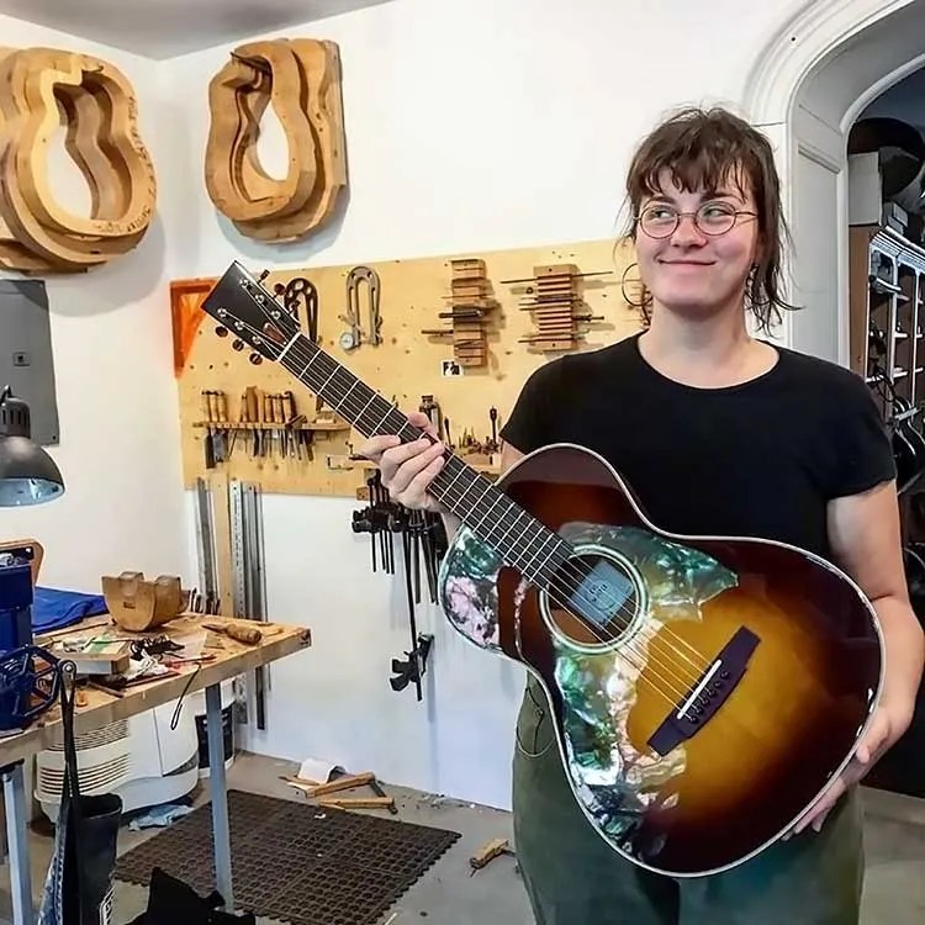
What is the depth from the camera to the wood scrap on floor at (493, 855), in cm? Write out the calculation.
Edge pixels: (468, 863), (511, 845)
Actual size parallel to the image plane ≈ 12.6 cm
Apparent size = √((511 − 468)² + (863 − 845)²) = 47 px
Focal length ≈ 1010 px
Depth = focal length × actual size / apparent size = 1010 × 12.6 / 47 = 270.8 cm
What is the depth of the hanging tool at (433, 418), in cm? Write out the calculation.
Edge pixels: (420, 403), (443, 438)
Actual size parallel to the image plane ≈ 12.4 cm
Apparent size = √((443 − 420)² + (438 − 403)²) = 42 px
Depth = focal length × actual size / apparent size = 1010 × 12.4 / 42 = 298.2 cm
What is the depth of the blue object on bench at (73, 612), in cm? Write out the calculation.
Edge pixels: (31, 612), (103, 596)
Actual size parallel to the image plane ≈ 17.8 cm
Apparent size = √((103 − 31)² + (612 − 596)²) = 74 px
Depth = focal length × actual size / apparent size = 1010 × 17.8 / 74 = 242.9 cm
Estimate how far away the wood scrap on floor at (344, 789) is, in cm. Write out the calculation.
Edge pixels: (286, 784), (388, 793)
Actual size parallel to the image plane ≈ 32.5 cm
Apparent size = √((388 − 286)² + (793 − 784)²) = 102 px
Depth = focal length × actual size / apparent size = 1010 × 32.5 / 102 = 321.8 cm
